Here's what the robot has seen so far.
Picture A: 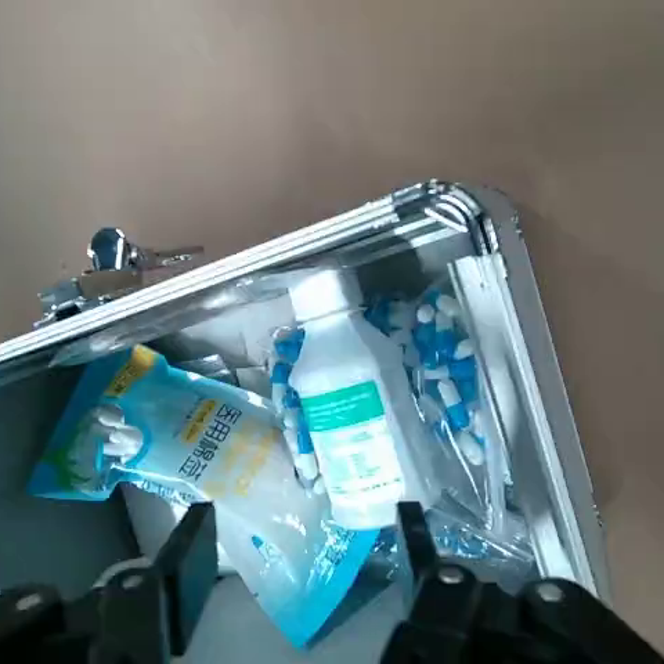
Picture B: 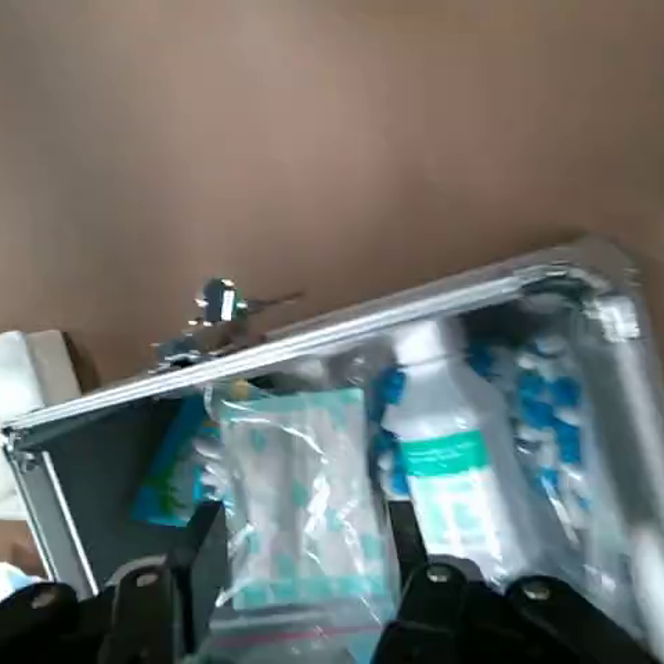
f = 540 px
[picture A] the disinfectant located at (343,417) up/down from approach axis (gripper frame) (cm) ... 1.8 up
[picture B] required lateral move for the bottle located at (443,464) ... right
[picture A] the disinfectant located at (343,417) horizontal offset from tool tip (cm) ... 1.1 to the right
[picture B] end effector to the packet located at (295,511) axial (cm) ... 7.0
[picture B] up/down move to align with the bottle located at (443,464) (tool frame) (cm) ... 0.2 up
